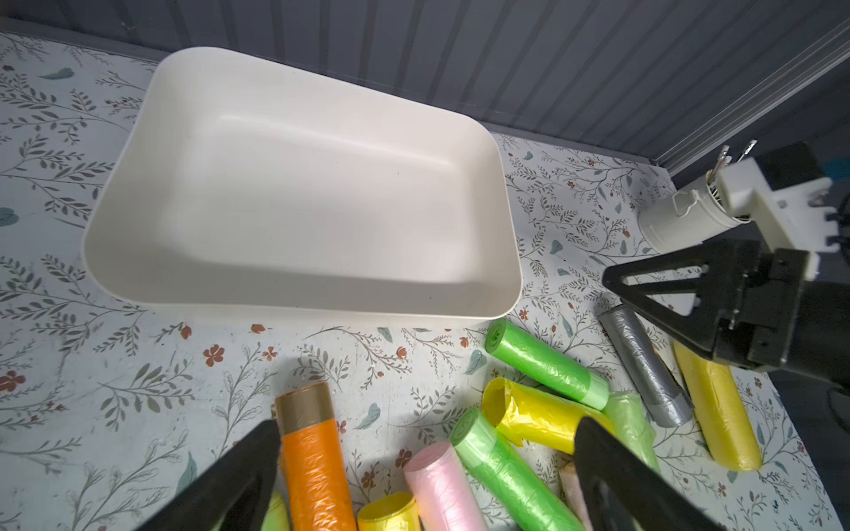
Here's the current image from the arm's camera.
[request] can you tell me if the flowery table cover at column 134, row 393 is down or up from the pink roll at column 435, row 474 in the picture?
[reply] up
[request] For a robot that picked up the light green roll at column 491, row 459, which way would it carry it to reach the flowery table cover at column 134, row 393, left or right in the frame?
[reply] left
[request] Say left or right: where is the gripper relative to the yellow roll at column 527, row 413 in the picture?
[reply] left
[request] Find the pink roll at column 435, row 474 in the image. Is the flowery table cover at column 134, row 393 to the right or left of it?
[reply] left
